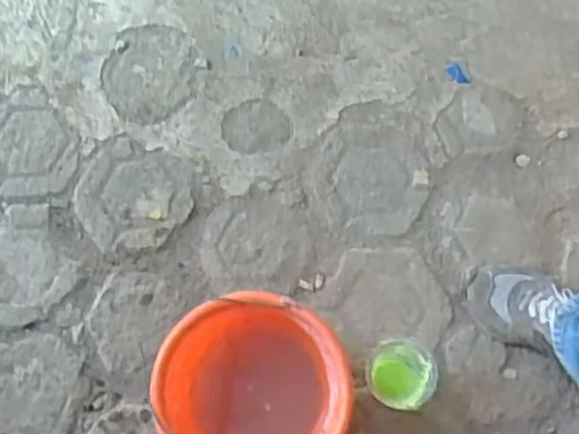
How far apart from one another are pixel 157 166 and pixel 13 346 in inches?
13.27

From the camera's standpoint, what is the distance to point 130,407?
100.9 centimetres

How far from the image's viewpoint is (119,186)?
109.0 cm

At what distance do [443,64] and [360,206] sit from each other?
27.6cm

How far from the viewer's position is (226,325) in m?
0.915

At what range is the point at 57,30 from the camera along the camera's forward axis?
1145 mm

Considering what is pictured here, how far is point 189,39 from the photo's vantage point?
3.739ft

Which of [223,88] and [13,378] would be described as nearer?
[13,378]

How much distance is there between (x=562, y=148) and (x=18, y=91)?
863mm

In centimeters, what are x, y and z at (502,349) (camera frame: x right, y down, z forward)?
(30.5, 19.0, 100.9)

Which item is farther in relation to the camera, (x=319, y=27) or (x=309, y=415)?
(x=319, y=27)

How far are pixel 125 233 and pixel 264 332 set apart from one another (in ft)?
0.933

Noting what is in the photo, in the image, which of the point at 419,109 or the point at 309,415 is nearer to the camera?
the point at 309,415

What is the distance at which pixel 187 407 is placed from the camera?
92.3cm

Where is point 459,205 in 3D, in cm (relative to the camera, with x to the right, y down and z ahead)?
(26.0, -1.7, 108.0)

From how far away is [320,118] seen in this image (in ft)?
3.692

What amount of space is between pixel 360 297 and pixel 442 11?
50.3cm

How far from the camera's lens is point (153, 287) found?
41.38 inches

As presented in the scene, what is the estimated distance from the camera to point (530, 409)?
3.305 ft

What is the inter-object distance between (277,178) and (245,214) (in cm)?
7.5

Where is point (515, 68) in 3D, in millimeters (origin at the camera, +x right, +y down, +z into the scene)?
(370, -243, 1150)
